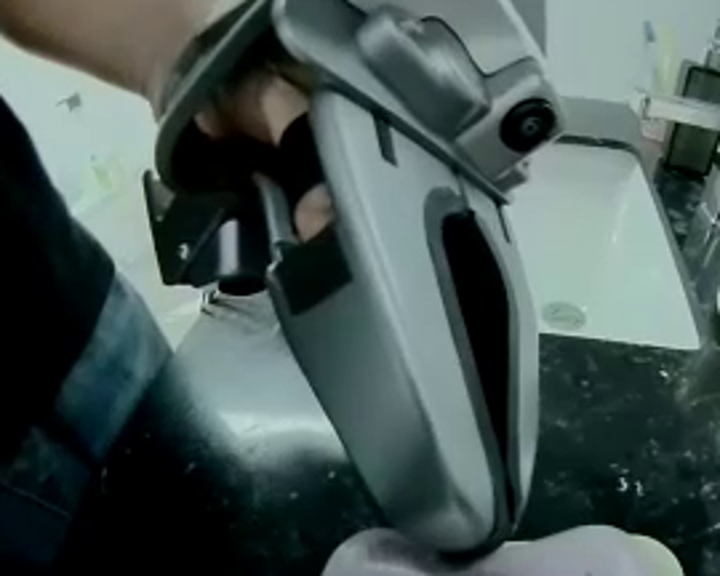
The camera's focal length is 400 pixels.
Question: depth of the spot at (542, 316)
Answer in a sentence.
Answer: Measured from the camera, the spot at (542, 316) is 26.5 centimetres away.

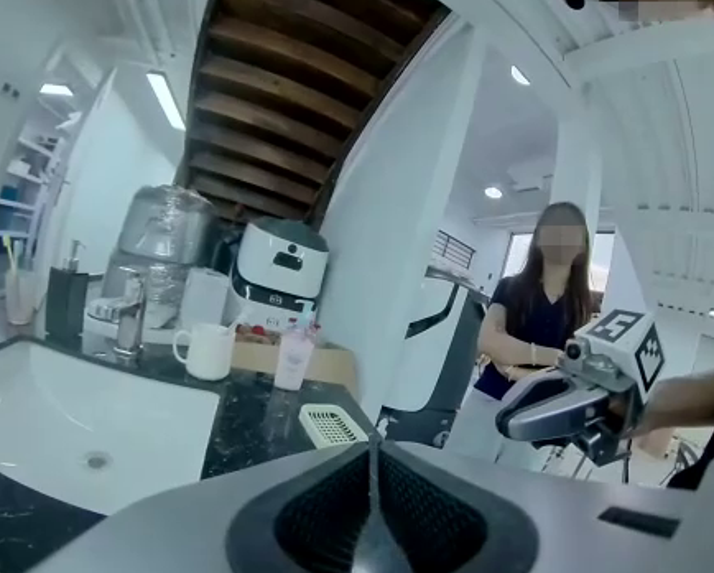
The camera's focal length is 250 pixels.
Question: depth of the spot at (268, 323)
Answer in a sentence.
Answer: Measured from the camera, the spot at (268, 323) is 136.3 centimetres away.

